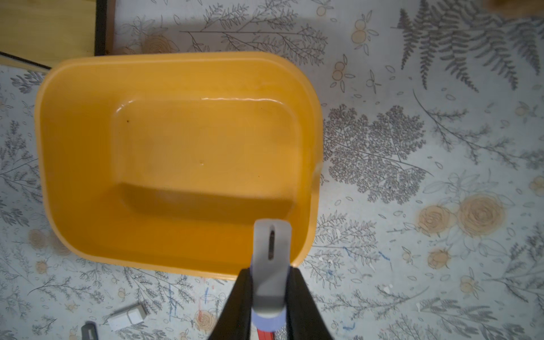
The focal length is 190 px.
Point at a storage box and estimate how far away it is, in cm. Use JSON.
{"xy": [74, 153], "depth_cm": 18.3}
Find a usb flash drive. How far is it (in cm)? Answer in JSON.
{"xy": [271, 250], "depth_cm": 8.6}
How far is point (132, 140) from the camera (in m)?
0.225
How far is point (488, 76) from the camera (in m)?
0.171
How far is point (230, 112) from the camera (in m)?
0.204
